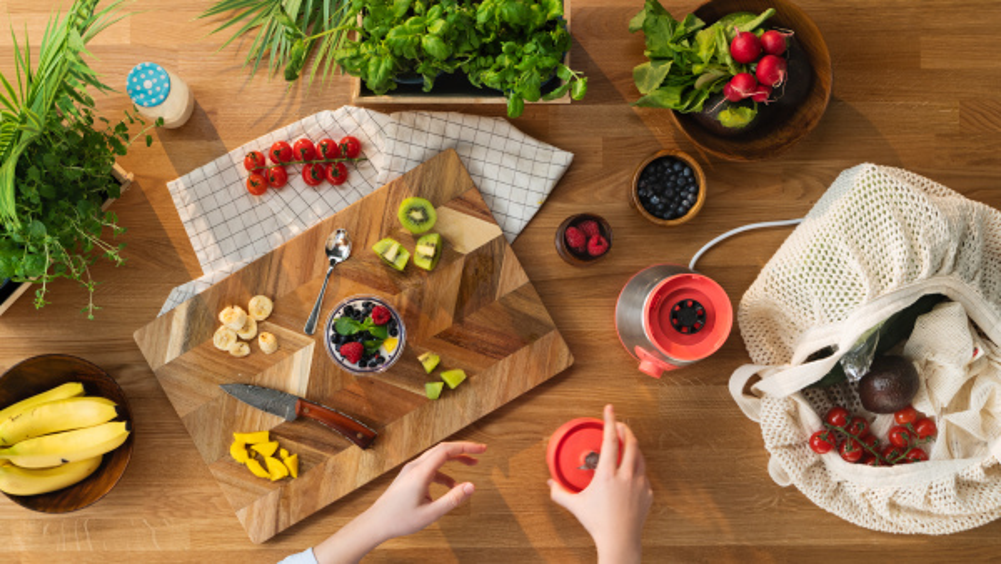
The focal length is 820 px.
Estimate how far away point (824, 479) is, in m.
1.045
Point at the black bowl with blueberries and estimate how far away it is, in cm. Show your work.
Pixel: (668, 187)
Edges: (639, 214), (696, 162)
Size in pixels = √((696 − 639)² + (214 − 162)²) = 77 px
Actual size ≈ 9.7 cm
Depth = focal length × actual size ÷ size in pixels = 820 × 9.7 ÷ 77 = 103.3 cm
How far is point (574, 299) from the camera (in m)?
1.081
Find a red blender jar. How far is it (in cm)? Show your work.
Pixel: (671, 317)
Edges: (616, 326), (731, 309)
Size in pixels = √((731 − 616)² + (326 − 309)²) = 116 px
Actual size ≈ 13.9 cm
Depth = focal length × actual size ÷ size in pixels = 820 × 13.9 ÷ 116 = 98.3 cm
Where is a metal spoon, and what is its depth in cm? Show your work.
Pixel: (336, 257)
Edges: (307, 334), (342, 229)
Size in pixels = √((342 − 307)² + (334 − 229)²) = 111 px
Actual size ≈ 14.2 cm
Depth = focal length × actual size ÷ size in pixels = 820 × 14.2 ÷ 111 = 104.9 cm
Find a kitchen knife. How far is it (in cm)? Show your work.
Pixel: (301, 411)
Edges: (221, 384), (376, 436)
Size in pixels = √((376 − 221)² + (436 − 384)²) = 163 px
Actual size ≈ 20.6 cm
Depth = focal length × actual size ÷ size in pixels = 820 × 20.6 ÷ 163 = 103.6 cm
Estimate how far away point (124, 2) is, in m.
1.054
